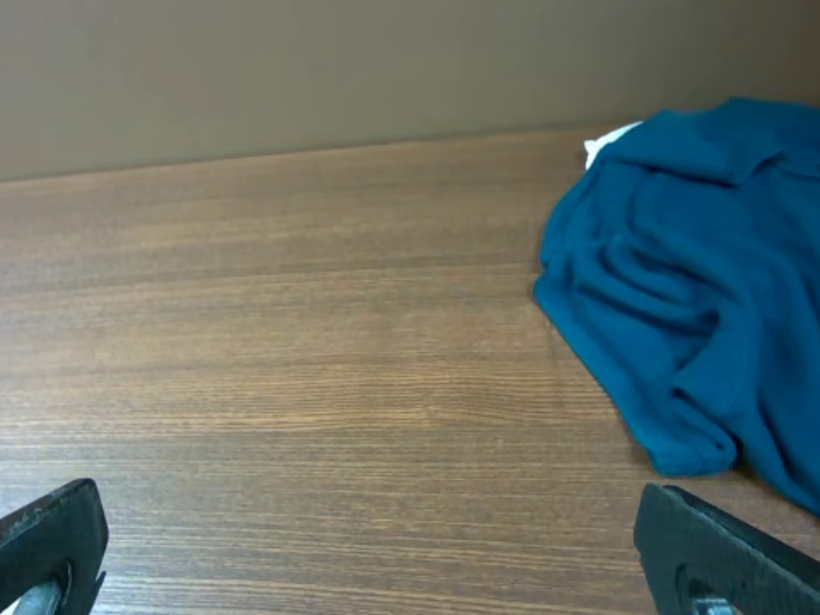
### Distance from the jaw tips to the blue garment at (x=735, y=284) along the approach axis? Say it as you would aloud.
twenty-one centimetres

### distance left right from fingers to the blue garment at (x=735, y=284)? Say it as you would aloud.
right by nineteen centimetres

